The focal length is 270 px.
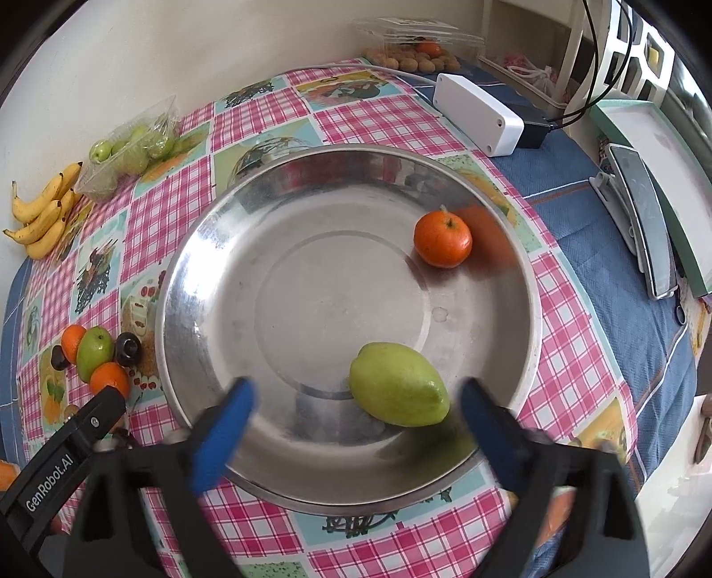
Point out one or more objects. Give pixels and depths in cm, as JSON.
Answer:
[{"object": "white box", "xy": [478, 115], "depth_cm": 20.0}, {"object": "metal tray", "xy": [311, 186], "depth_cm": 19.8}, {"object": "green mango", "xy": [398, 391], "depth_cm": 12.0}, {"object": "small orange", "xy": [442, 238], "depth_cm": 15.3}]

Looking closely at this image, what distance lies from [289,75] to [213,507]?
545 millimetres

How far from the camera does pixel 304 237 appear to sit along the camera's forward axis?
7.65 inches

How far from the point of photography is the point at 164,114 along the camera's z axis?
260 mm

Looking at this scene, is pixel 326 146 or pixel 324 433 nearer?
pixel 324 433

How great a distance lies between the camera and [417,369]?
0.123 meters

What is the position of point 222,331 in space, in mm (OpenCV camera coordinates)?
(-92, 18, 174)

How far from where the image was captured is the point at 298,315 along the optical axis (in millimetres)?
175

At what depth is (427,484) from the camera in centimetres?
10.5

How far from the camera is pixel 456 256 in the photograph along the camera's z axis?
0.506 ft

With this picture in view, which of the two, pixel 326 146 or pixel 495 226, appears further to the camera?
pixel 326 146

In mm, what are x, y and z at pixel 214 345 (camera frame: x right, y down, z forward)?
(-97, 27, 169)

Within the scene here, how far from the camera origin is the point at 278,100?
284mm

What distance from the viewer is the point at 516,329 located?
5.32 inches

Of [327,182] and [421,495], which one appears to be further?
[327,182]

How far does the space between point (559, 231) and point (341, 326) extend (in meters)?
0.202

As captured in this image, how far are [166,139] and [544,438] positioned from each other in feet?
1.465

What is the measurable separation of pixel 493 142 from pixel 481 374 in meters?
0.211
